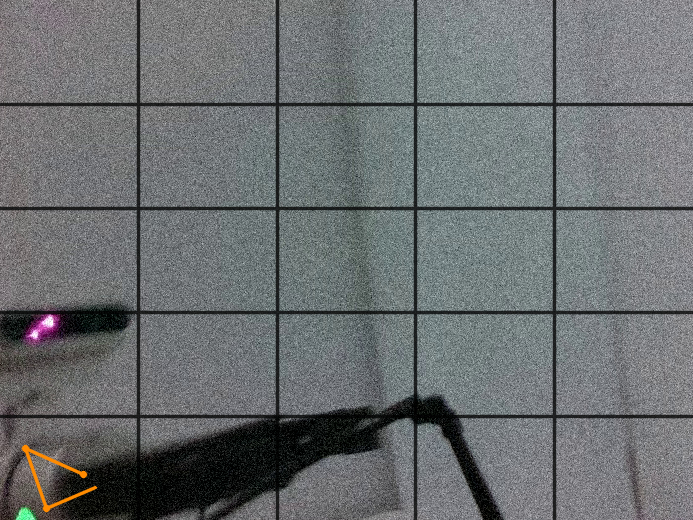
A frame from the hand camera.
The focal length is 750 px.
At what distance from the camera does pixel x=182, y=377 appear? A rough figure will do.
31 inches
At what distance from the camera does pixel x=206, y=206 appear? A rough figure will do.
31 inches
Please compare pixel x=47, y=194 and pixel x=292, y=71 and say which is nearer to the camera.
pixel x=47, y=194
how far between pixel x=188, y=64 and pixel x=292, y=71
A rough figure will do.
5 inches
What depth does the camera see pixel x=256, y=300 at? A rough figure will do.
32 inches
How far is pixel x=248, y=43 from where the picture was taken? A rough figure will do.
32 inches
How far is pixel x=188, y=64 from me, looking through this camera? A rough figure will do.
31 inches
